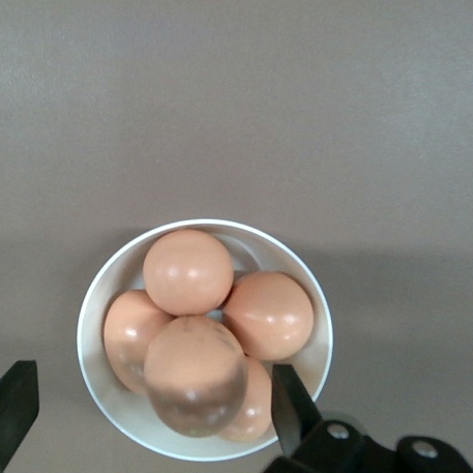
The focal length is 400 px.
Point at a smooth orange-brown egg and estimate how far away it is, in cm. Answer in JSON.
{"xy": [268, 309], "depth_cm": 17.8}
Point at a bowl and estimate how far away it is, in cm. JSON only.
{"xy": [165, 442], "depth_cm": 19.4}
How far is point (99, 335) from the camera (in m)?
0.193
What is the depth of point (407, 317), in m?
0.227
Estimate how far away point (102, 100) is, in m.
0.213
